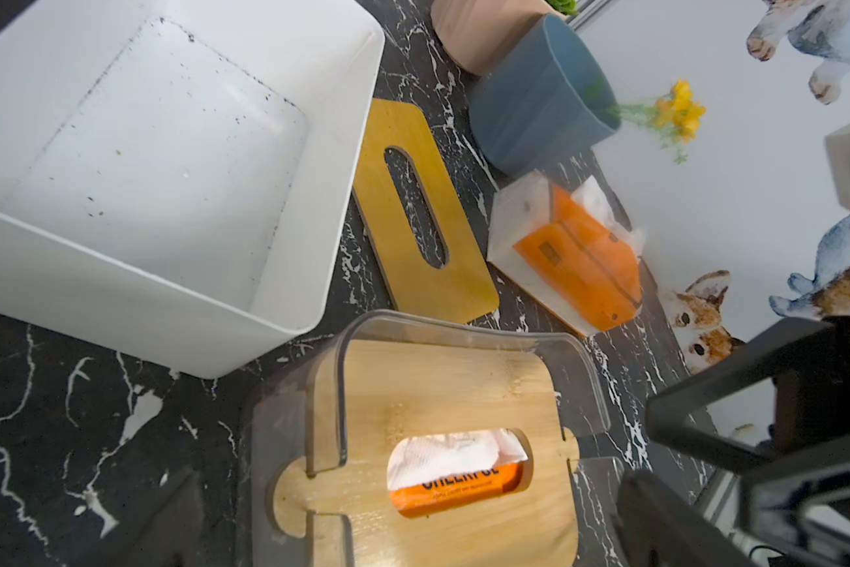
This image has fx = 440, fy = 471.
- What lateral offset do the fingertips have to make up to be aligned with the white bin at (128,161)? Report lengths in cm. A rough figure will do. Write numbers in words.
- sixteen centimetres left
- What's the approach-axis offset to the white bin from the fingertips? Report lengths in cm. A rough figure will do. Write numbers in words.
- seventeen centimetres
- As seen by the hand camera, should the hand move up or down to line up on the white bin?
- up
